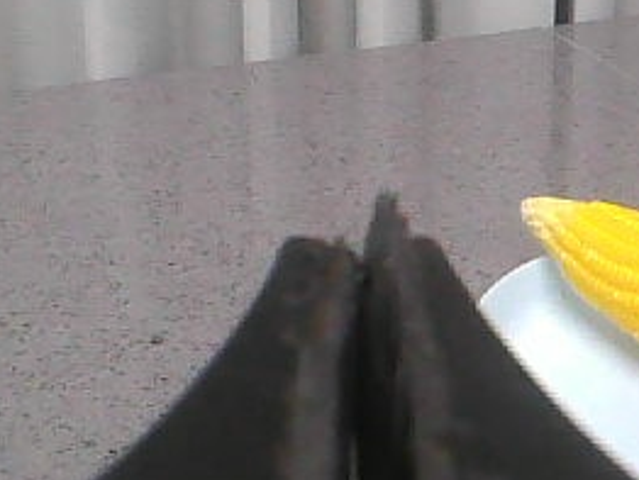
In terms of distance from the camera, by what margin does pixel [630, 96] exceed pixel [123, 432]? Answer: ~294 mm
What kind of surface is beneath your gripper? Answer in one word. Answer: Countertop
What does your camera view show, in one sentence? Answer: It shows a dark gripper above a speckled grey surface, with a yellow ear of corn on a white plate at the right.
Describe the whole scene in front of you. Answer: My dark gripper points forward over a speckled, greyish surface that looks slightly glossy. On the right, a yellow ear of corn rests on a white plate, both cut off by the edge of the view. Pale vertical panels or folds run along the background.
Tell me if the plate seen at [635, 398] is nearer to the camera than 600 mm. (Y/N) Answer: Y
